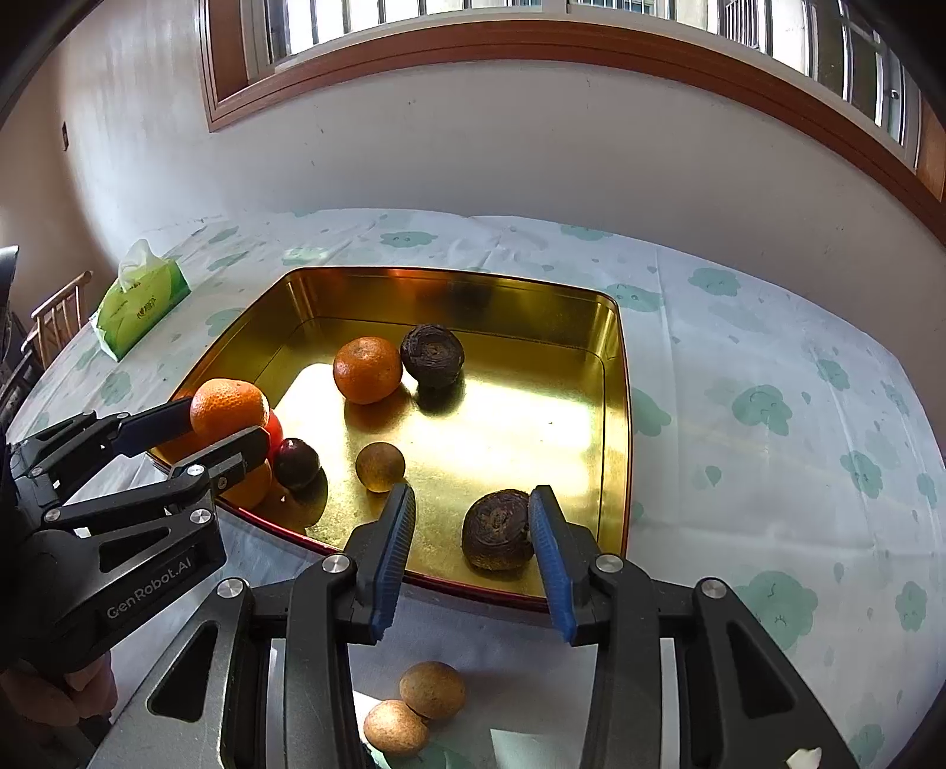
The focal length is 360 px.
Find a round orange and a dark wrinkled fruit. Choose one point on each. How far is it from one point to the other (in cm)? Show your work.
Round orange: pixel (366, 370), depth ≈ 19.8 cm
Dark wrinkled fruit: pixel (431, 354), depth ≈ 20.7 cm
Difference across the image ≈ 3.7 cm
Depth difference = 20.7 - 19.8 = 0.9 cm
Total distance = √(difference across the image² + depth difference²) = √(3.7² + 0.9²) = 3.8 cm
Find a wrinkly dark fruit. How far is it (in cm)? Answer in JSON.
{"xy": [494, 543], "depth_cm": 13.8}
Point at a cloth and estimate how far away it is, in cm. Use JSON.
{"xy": [727, 354], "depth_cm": 23.9}
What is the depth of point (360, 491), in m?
0.177
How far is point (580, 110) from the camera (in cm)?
36.1
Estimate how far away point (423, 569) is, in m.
0.150
